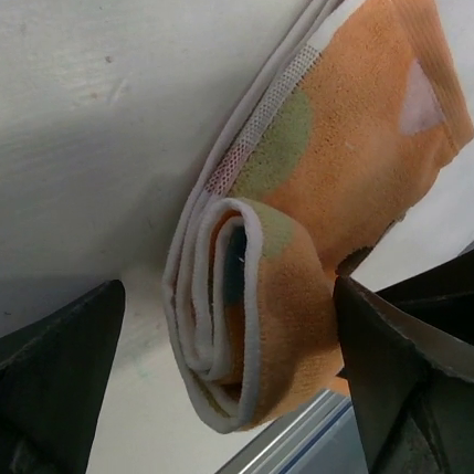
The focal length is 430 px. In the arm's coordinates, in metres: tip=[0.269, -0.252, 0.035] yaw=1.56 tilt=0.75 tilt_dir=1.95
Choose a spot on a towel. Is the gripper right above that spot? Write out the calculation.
Towel: at (345, 130)
Going straight down, the gripper lands at: (228, 283)
Error right in the picture ≈ 0.068 m
Error up in the picture ≈ 0.036 m
Picture right, in the arm's axes = (cos(yaw), sin(yaw)) = (cos(1.56), sin(1.56)) = (0.011, 1.000)
Picture up, in the arm's axes = (-sin(yaw), cos(yaw)) = (-1.000, 0.011)
Move = error right × picture right + error up × picture up = 0.068 × (0.011, 1.000) + 0.036 × (-1.000, 0.011) = (-0.035, 0.068) m
Goal = tip + move = (0.269, -0.252) + (-0.035, 0.068) = (0.234, -0.184) m
Distance to move = √((-0.035)² + 0.068²) = 0.076 m
Lined up (within 0.02 m)? 0.076 ≥ 0.02, so no
